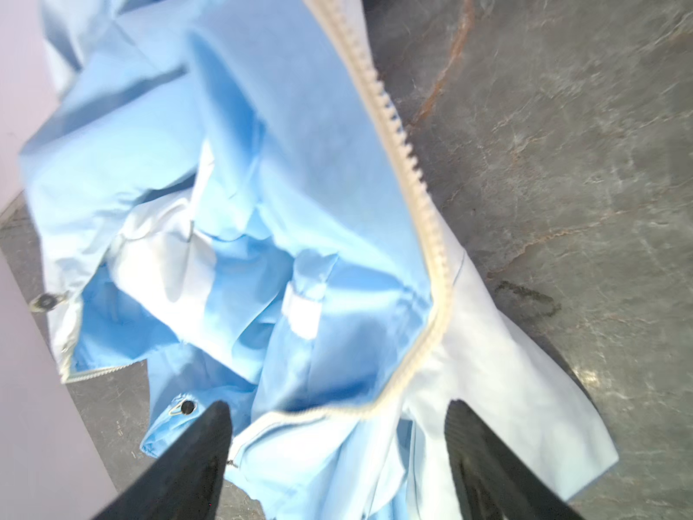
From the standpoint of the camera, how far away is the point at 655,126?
163 millimetres

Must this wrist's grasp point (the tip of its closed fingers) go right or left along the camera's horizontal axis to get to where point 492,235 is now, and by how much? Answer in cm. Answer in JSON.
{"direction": "right", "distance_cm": 10.7}

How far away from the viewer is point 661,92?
0.158 metres

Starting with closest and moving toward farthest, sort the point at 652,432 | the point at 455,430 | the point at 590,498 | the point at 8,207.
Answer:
the point at 455,430, the point at 652,432, the point at 590,498, the point at 8,207

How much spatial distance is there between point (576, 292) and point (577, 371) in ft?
0.183

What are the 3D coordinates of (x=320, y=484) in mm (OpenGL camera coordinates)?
(-20, -155, -219)

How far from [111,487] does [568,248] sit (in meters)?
1.009

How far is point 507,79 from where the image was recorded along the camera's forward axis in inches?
7.09

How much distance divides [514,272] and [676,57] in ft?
0.429

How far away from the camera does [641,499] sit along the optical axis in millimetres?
223

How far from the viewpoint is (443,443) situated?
0.183 metres

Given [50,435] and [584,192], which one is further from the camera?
[50,435]

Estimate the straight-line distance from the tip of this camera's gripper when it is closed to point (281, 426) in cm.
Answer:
12.4

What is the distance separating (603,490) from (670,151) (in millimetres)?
228

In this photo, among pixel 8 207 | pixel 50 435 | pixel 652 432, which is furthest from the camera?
pixel 50 435

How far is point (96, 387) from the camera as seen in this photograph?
0.555 metres

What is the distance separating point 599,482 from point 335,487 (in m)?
0.199

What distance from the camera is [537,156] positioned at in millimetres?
186

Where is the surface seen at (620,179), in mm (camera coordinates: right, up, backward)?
(160, 45, -175)

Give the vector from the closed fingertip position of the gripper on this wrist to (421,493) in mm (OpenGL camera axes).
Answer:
(52, -93, -98)

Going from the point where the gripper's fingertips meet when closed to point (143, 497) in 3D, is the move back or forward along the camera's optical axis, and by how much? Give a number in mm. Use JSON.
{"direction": "back", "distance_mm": 32}

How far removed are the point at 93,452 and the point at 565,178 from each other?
1.005 meters

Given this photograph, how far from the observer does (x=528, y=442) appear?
7.76 inches

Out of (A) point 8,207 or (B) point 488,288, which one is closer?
(B) point 488,288

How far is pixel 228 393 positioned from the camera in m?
0.317

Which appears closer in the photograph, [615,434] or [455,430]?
[455,430]

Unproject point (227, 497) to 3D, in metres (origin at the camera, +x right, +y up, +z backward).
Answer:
(-0.187, -0.347, -0.460)
